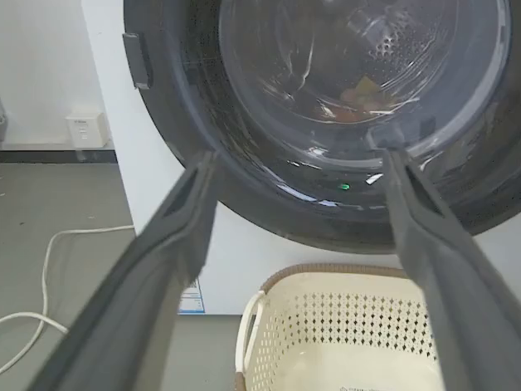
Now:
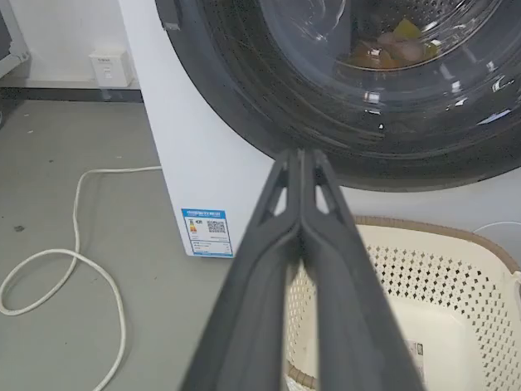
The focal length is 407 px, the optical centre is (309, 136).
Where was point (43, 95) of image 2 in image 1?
[17, 158]
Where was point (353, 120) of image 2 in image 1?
[319, 174]
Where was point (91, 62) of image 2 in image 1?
[67, 124]
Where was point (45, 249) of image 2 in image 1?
[11, 313]
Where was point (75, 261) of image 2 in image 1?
[43, 324]
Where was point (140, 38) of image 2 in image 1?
[114, 98]
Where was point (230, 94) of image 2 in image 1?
[198, 148]
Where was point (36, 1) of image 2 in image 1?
[15, 66]
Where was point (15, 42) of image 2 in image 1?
out of view
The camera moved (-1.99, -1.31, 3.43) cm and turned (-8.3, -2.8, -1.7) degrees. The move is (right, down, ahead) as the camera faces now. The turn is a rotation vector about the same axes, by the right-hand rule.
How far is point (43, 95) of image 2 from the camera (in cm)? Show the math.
In image 1: (17, 158)
Lens distortion: too large to triangulate
Estimated depth: about 121.3 cm
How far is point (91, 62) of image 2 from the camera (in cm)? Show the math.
In image 1: (67, 124)
Lens distortion: small
With the camera's turn undone = (67, 124) rotated by (8.3, 2.8, 1.7) degrees = (91, 59)
Parallax in y = 59 - 62 = -3 px, too small to triangulate
Estimated depth: about 114.2 cm
